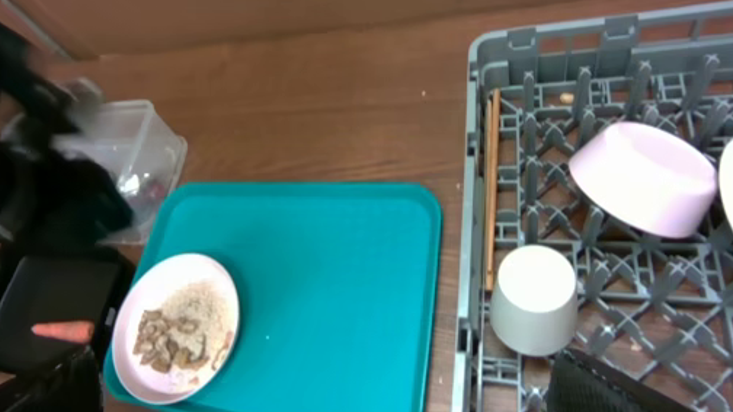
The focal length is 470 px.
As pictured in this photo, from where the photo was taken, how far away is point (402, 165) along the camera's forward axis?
24.34 inches

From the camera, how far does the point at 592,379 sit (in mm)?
85

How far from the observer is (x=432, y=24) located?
71.8cm

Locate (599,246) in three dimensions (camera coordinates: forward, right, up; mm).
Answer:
(489, 230, -40)

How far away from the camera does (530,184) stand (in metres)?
0.52

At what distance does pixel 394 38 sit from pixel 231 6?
0.28 m

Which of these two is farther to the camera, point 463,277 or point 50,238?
point 463,277

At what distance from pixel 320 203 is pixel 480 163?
0.700 ft

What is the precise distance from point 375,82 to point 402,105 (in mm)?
64

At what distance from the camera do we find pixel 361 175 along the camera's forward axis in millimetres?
628

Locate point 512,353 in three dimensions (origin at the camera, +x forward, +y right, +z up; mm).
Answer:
(467, 139, -141)

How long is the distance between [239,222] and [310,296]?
0.16 metres

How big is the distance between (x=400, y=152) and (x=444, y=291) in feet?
0.65

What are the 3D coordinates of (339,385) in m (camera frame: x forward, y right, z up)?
(0.508, -0.030, -0.192)

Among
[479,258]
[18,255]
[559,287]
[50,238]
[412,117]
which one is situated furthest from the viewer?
[18,255]

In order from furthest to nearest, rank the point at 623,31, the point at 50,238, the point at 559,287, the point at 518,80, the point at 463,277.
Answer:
1. the point at 518,80
2. the point at 623,31
3. the point at 463,277
4. the point at 559,287
5. the point at 50,238

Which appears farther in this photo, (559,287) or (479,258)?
(479,258)

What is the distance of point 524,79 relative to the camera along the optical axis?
0.57m

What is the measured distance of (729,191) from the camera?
39.7cm

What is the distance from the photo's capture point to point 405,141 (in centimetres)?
63.4

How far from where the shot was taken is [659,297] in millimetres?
448

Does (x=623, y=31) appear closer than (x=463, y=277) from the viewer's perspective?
No

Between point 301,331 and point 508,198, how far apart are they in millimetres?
280
